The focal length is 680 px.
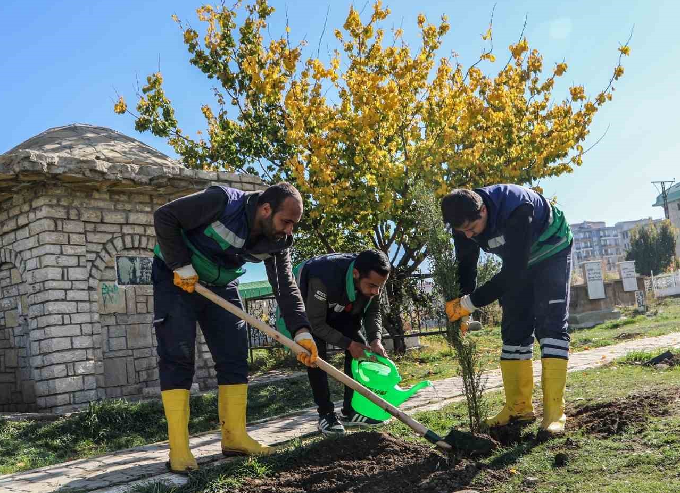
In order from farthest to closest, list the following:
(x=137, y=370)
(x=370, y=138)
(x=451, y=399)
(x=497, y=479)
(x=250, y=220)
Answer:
1. (x=370, y=138)
2. (x=137, y=370)
3. (x=451, y=399)
4. (x=250, y=220)
5. (x=497, y=479)

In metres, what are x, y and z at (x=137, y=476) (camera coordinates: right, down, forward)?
(-1.33, 1.51, 4.44)

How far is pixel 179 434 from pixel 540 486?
224 centimetres

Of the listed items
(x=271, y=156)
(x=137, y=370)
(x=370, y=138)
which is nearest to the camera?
(x=137, y=370)

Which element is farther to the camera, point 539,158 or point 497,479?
point 539,158

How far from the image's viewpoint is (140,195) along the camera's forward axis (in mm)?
9193

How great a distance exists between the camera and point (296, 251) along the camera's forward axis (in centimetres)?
1373

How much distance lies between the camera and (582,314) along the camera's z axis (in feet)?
57.2

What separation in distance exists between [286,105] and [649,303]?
14.9 metres

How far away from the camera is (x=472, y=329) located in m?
6.96

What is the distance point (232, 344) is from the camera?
4.77 metres

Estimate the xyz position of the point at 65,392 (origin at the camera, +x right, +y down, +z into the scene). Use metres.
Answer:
(-3.21, 1.71, 7.91)

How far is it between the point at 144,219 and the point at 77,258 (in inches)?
44.5

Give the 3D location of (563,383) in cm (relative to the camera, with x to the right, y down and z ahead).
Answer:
(150, 92, 460)

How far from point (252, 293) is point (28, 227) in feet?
14.9

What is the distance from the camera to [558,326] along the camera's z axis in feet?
15.0

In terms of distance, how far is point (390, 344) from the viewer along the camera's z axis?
43.1ft

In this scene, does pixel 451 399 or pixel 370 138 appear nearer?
pixel 451 399

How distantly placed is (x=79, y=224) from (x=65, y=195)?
1.26 feet

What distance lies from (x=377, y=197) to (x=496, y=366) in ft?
11.1

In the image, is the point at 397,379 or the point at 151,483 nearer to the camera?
the point at 151,483

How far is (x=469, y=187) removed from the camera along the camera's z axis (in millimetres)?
11952

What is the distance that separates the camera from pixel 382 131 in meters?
12.0
